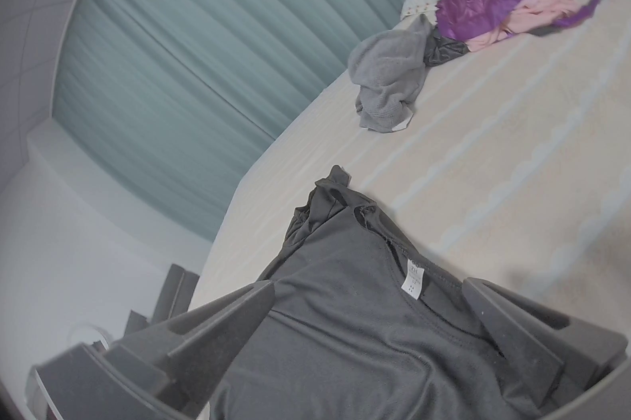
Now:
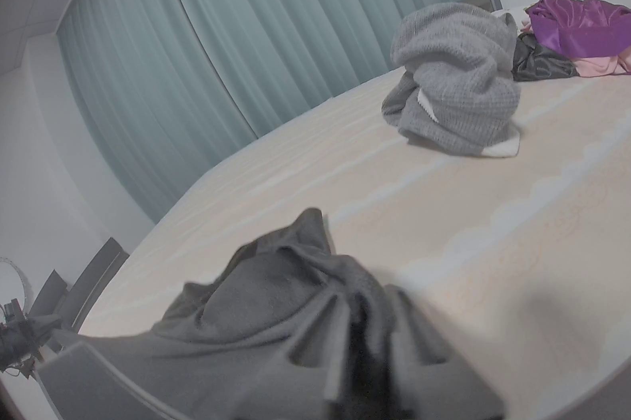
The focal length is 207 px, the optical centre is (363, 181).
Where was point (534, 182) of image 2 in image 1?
[406, 139]
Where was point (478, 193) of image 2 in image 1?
[387, 148]
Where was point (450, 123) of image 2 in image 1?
[377, 121]
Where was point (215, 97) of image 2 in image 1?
[227, 116]
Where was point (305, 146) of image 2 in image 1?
[318, 141]
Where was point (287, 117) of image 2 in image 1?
[293, 114]
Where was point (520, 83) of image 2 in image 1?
[431, 69]
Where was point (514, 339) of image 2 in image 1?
[387, 189]
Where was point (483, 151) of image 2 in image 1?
[392, 129]
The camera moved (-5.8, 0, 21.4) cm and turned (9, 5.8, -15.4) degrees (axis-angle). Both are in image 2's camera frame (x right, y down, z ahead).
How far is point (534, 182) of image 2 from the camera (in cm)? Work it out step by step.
Match in image 1: (406, 139)
Lens distortion: too large to triangulate
Depth by eye ≈ 10.0 cm
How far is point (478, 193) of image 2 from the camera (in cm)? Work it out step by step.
Match in image 1: (387, 148)
Lens distortion: too large to triangulate
Depth by eye ≈ 11.5 cm
